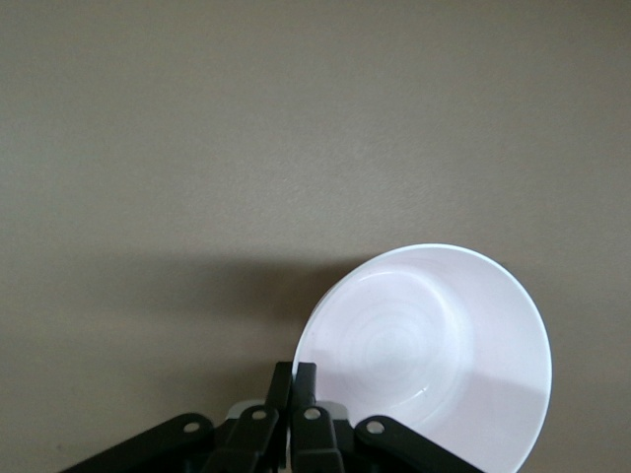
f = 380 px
Could you estimate how far the pink bowl at (434,356) is from the camera (centimetres)? Depth: 20.3 centimetres.
Need depth of the spot at pixel (134,143) from the camera. Use centimetres. 20.8 centimetres from the camera.
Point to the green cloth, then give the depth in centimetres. This photo doesn't show any green cloth.
